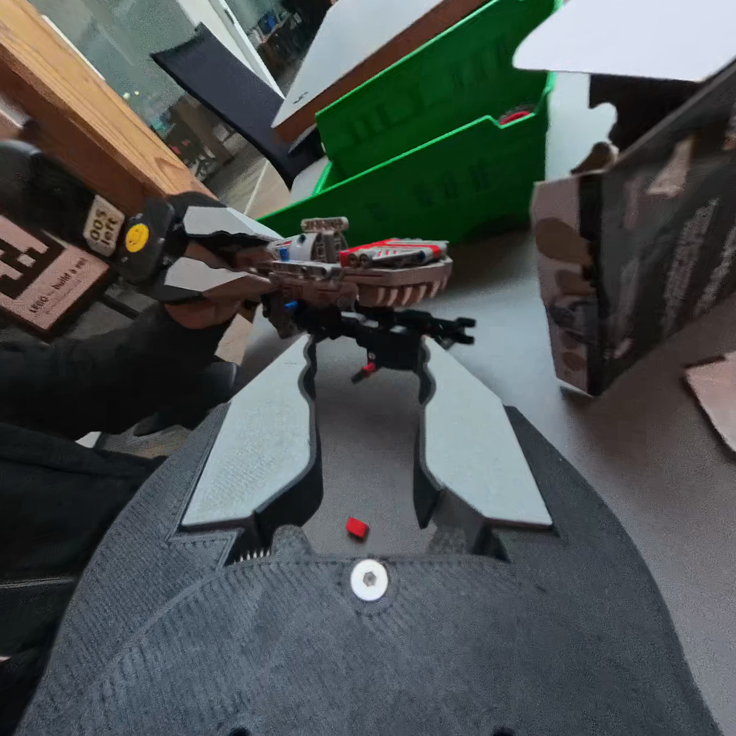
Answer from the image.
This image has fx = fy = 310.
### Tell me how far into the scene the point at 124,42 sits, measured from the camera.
323.9 centimeters

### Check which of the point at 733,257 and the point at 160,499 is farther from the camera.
The point at 733,257

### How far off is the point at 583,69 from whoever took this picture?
10.5 centimeters

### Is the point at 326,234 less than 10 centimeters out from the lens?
No

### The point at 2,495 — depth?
28.3 centimeters

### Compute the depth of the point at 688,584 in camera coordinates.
13.1 centimeters

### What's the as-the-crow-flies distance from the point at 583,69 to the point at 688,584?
20.5 centimeters

